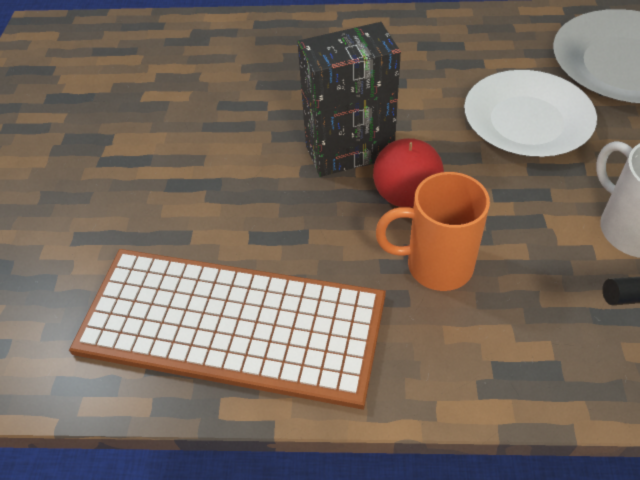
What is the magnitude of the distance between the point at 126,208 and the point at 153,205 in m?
0.032

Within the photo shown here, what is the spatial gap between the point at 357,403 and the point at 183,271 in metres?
0.239

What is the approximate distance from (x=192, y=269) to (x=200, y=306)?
0.049m

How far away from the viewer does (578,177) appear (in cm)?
79.7

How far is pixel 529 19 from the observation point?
995mm

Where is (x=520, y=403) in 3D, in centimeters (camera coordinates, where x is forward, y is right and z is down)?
(62.6, 18.9, 15.4)

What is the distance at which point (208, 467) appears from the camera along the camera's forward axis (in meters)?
1.295

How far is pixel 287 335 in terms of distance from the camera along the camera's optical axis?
662 millimetres

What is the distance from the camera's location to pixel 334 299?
2.249ft

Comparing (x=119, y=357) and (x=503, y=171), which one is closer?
(x=119, y=357)

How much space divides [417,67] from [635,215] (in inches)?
15.08

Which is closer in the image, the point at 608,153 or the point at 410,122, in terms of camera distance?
the point at 608,153

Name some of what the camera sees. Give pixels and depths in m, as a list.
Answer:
- mug (622, 200): 0.692 m

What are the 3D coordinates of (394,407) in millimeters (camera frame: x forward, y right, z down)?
(629, 70, 158)

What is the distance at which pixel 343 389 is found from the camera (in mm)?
624

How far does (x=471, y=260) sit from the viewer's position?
679 millimetres

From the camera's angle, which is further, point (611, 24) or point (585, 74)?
point (611, 24)

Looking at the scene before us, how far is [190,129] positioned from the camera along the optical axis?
2.882 ft
